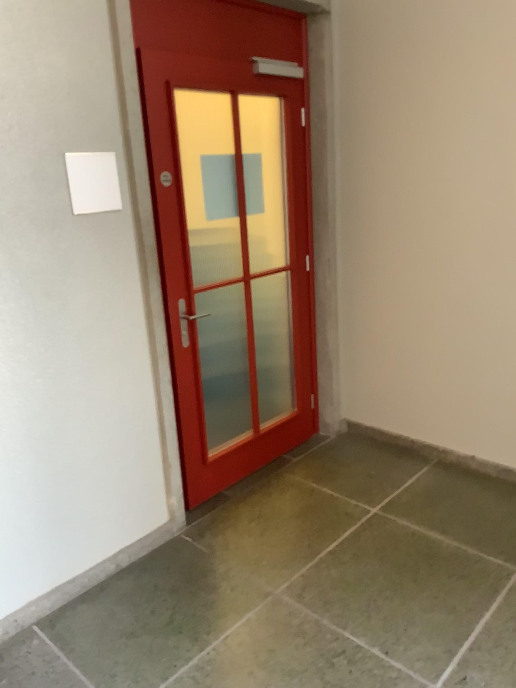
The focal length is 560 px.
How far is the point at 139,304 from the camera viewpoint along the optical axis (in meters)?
2.37

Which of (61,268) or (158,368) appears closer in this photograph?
(61,268)

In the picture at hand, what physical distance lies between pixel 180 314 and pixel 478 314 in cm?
151

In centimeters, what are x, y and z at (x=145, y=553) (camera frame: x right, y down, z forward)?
(-50, 97, 250)

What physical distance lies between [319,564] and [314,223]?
6.19 ft

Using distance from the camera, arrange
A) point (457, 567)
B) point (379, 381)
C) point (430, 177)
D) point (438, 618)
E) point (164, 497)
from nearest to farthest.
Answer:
point (438, 618)
point (457, 567)
point (164, 497)
point (430, 177)
point (379, 381)

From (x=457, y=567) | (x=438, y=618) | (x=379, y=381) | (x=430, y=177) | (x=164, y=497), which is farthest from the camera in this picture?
(x=379, y=381)

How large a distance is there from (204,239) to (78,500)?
1291 millimetres

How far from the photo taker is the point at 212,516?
276 cm

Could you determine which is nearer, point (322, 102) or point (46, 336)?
point (46, 336)

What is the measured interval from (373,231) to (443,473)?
1.39m

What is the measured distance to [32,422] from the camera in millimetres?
2086

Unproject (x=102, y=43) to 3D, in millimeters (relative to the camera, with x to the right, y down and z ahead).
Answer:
(-573, -1087, 2080)

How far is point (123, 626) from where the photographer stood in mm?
2096

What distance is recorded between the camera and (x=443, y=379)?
3092 millimetres

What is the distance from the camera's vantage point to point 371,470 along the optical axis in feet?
10.2

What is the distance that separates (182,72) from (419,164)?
1.27 metres

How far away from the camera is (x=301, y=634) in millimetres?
2010

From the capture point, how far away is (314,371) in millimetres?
3451

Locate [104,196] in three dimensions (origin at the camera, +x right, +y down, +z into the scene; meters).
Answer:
(-0.59, -0.54, 2.17)

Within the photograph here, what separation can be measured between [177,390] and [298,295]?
0.99 metres

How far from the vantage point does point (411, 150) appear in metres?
2.91

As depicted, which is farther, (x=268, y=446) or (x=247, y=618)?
(x=268, y=446)
